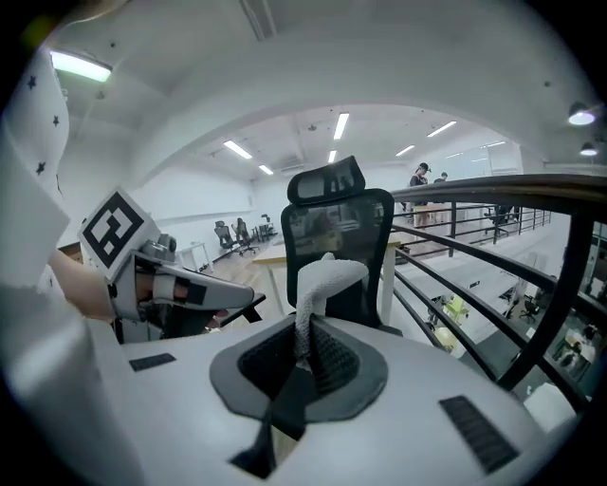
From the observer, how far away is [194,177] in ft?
10.214

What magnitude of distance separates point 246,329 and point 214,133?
2.135 m

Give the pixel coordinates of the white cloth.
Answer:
(321, 281)

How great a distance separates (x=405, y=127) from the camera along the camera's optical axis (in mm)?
2897

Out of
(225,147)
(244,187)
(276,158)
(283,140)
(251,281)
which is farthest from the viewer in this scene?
(244,187)

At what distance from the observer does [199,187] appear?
3.306 meters

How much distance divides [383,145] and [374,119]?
174.9 centimetres

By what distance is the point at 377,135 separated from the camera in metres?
3.473

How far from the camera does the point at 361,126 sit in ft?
10.131

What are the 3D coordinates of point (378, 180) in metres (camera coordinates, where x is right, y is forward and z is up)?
(2.757, 4.733, 2.383)

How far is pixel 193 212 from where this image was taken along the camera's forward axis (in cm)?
311.0

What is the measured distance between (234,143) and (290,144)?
6.013 feet

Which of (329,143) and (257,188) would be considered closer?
(329,143)

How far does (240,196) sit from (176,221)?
2.973 metres

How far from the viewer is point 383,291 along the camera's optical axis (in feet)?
2.453

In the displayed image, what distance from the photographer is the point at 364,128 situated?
318.4cm

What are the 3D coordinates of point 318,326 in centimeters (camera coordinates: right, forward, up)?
(0.8, 8.3, -5.2)

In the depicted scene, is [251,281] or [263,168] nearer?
[251,281]
